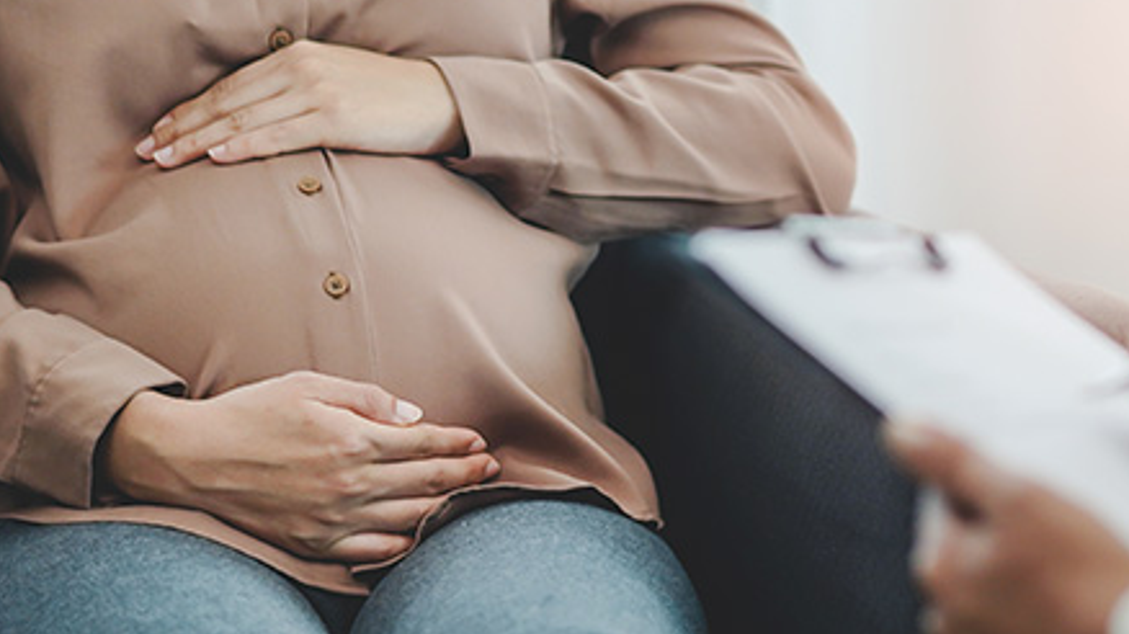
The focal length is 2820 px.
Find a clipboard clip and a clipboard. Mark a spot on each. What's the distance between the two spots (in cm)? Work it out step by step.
Clipboard clip: pixel (875, 251), depth ≈ 114.8 cm
Clipboard: pixel (1006, 385), depth ≈ 107.6 cm
Difference in the image plane ≈ 7.2 cm
Depth difference = 114.8 − 107.6 = 7.2 cm
Distance = √(difference in the image plane² + depth difference²) = √(7.2² + 7.2²) = 10.2 cm
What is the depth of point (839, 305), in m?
1.117
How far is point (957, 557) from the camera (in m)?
1.001
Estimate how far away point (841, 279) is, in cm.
113.4
